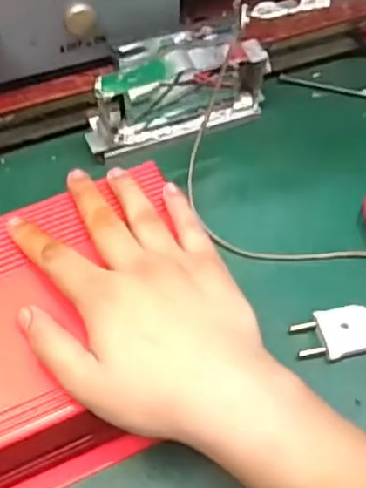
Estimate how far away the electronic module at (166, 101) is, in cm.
49.0
